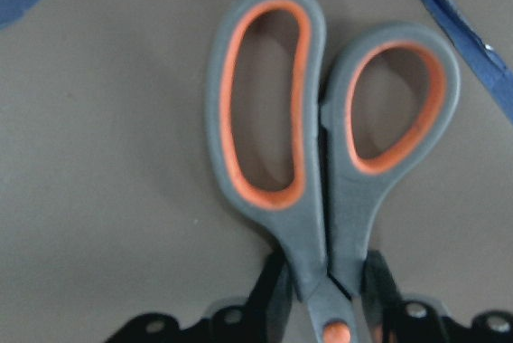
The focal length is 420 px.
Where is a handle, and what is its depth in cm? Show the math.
Position in the image: (290, 212)
Opposite edges: (208, 141), (316, 140)
Span in pixels = sqrt((316 - 208)**2 + (141 - 140)**2) = 108 px
True span ~ 3.4 cm
Depth = focal length * true span / span in pixels = 420 * 3.4 / 108 = 13.2 cm
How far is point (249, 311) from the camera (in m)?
0.11
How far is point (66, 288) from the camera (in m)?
0.14
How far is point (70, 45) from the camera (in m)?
0.13
